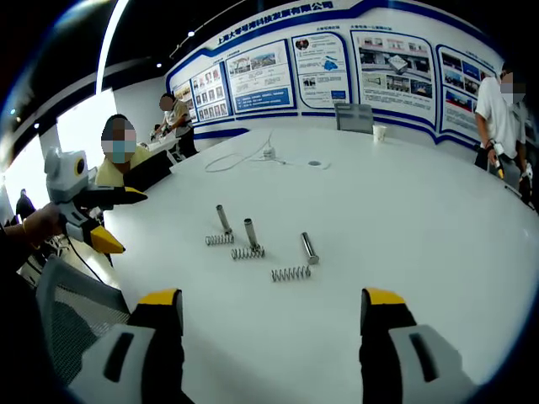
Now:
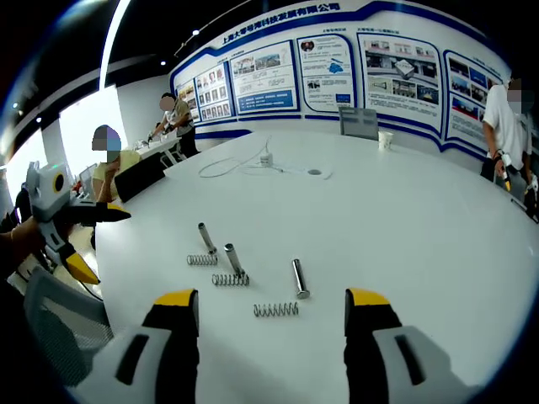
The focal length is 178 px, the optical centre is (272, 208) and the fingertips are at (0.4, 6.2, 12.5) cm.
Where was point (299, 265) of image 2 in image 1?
[307, 237]
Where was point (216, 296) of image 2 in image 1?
[235, 268]
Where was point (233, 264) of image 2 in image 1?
[250, 238]
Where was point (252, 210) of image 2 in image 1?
[261, 196]
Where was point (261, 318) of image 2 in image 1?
[278, 282]
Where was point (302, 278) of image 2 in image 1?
[311, 247]
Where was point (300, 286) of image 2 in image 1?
[310, 254]
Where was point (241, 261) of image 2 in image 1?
[255, 237]
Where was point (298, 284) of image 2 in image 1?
[308, 252]
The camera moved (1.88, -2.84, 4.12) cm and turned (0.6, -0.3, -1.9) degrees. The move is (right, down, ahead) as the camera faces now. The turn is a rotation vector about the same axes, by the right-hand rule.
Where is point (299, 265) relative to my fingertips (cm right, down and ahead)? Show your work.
Same point in image 1: (307, 237)
Lens distortion: too large to triangulate
Estimated depth ≈ 23.2 cm
Right of the camera ≈ 3.6 cm
Down from the camera ≈ 7.9 cm
Offset = (right, down, depth) - fingertips = (3.6, 7.9, 23.2) - (0.4, 6.2, 12.5) = (3.2, 1.7, 10.7) cm
Between the fingers? no
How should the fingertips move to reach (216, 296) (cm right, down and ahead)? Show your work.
Same point in image 1: (235, 268)
Lens distortion: too large to triangulate
Estimated depth ≈ 20.8 cm
Right of the camera ≈ -7.5 cm
Down from the camera ≈ 11.9 cm
Offset = (right, down, depth) - fingertips = (-7.5, 11.9, 20.8) - (0.4, 6.2, 12.5) = (-7.9, 5.7, 8.3) cm
Between the fingers? no
